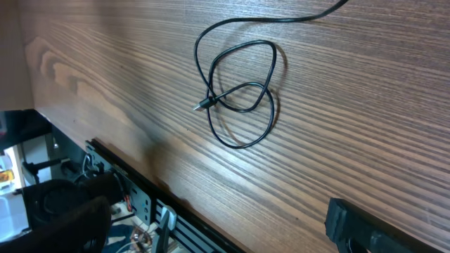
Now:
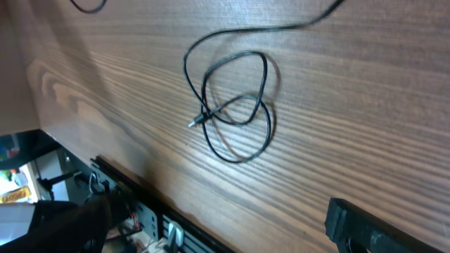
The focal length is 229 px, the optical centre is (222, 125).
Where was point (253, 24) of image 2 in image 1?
[266, 14]
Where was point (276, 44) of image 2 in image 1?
[286, 35]
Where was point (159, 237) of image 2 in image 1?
[151, 221]
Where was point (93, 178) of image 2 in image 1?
[88, 160]
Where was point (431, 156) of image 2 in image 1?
[421, 146]
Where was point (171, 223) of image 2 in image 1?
[164, 207]
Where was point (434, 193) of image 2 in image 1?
[421, 181]
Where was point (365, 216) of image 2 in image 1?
on the gripper
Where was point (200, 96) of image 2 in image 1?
[207, 81]
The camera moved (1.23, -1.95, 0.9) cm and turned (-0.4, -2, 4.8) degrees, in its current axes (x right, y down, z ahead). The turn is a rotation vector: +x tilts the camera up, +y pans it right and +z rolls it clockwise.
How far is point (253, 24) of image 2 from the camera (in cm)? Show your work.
Same point in image 1: (266, 14)
Lens distortion: small
Without the rotation = (266, 14) rotated by (0.4, 2, -4.8) degrees = (265, 8)
Shift in y = 8 - 24 = -16 px
Pixels from centre = 8 - 125 = -117 px
Depth = (focal length * move down - pixels from centre * move ahead) / shift = (229 * (-1.95) - (-117) * 0.9) / (-16) = (-446.55 - (-105.3)) / (-16) = -341.25 / (-16) = 21.3 cm
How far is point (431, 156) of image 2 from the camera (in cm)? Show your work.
Same point in image 1: (421, 146)
Lens distortion: small
Without the rotation = (421, 146) rotated by (0.4, 2, -4.8) degrees = (436, 127)
Shift in y = 127 - 156 = -29 px
Pixels from centre = 127 - 125 = 2 px
Depth = (focal length * move down - pixels from centre * move ahead) / shift = (229 * (-1.95) - 2 * 0.9) / (-29) = (-446.55 - 1.8) / (-29) = -448.35 / (-29) = 15.5 cm
